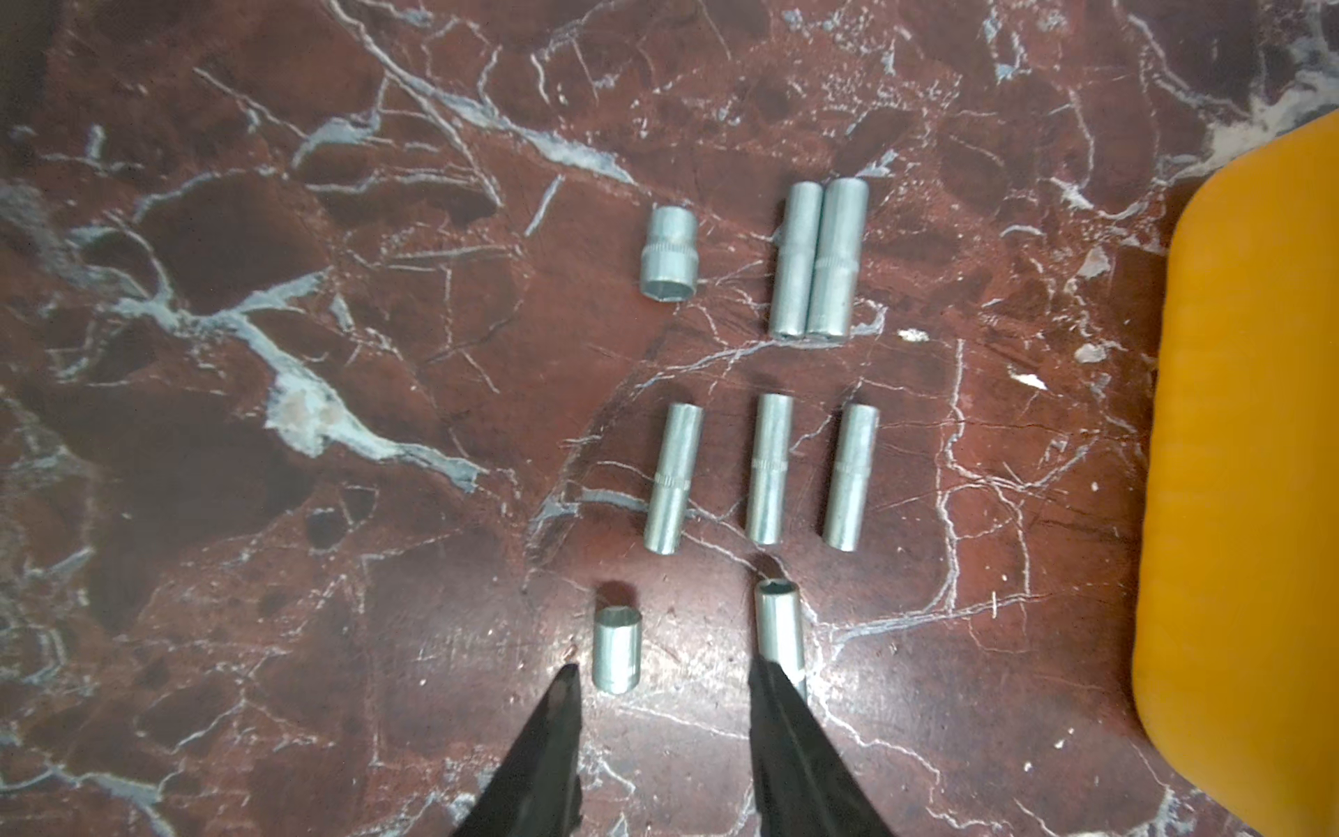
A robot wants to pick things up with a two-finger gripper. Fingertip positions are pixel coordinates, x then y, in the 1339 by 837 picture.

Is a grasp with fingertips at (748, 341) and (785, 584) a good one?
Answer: No

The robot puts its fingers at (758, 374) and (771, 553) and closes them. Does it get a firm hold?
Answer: Yes

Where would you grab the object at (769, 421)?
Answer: [[717, 459], [810, 470]]

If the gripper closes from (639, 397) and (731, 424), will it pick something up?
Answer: Yes

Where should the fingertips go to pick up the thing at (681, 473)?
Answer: [[621, 465], [720, 485]]

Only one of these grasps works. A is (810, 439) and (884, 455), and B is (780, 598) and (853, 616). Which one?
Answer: A

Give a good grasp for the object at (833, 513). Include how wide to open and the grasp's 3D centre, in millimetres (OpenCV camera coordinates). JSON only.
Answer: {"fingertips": [[822, 567], [863, 381]], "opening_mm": 62, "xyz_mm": [61, 19, 164]}

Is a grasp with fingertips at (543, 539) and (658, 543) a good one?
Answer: No

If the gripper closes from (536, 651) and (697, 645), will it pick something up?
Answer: Yes

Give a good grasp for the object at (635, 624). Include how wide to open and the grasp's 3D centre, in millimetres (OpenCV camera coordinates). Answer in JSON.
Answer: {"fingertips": [[560, 644], [674, 640]], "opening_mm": 37, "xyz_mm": [-16, 69, 154]}

